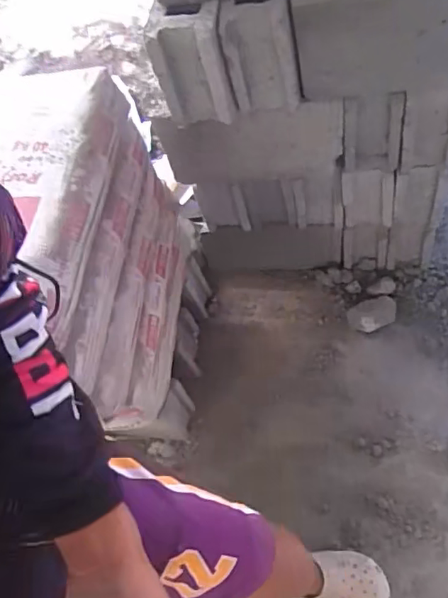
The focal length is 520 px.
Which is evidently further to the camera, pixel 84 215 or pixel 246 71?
pixel 246 71

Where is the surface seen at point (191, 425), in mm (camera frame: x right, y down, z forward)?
(-83, 338, 1413)

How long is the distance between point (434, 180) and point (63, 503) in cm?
112.8

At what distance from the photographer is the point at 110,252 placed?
95.6cm

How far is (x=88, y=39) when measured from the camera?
2624 mm

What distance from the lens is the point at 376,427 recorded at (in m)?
1.305

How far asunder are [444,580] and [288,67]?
3.771 ft

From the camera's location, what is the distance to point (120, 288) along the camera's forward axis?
101.3 cm

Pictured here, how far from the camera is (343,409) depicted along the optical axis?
1308mm

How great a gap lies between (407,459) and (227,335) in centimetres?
63.1

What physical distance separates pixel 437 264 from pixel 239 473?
33.60 inches

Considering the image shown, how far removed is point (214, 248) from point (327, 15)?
2.588 ft

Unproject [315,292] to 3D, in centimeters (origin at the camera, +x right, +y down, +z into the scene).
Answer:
(28.5, -2.2, 156.8)

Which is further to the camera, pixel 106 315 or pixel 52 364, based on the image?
pixel 106 315

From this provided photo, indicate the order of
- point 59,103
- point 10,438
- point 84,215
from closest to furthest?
point 10,438 < point 84,215 < point 59,103

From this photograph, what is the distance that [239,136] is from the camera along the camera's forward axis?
3.678 feet

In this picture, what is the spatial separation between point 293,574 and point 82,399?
1.342ft

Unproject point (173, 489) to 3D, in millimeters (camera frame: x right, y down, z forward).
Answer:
(-52, 204, 570)

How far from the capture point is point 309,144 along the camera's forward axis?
1152 mm

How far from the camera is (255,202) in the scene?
1369mm

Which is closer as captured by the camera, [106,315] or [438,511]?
[106,315]

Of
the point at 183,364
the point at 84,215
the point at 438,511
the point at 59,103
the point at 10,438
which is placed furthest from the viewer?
the point at 183,364

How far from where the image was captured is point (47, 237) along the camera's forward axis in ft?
2.605
